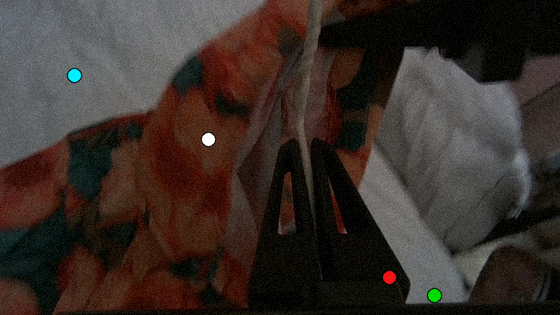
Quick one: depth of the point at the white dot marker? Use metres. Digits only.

0.136

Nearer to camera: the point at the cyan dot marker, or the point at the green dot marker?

point at the cyan dot marker

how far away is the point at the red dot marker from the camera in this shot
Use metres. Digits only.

0.072

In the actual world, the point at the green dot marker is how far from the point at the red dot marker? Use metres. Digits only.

0.565

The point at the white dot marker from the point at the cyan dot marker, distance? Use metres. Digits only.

0.357

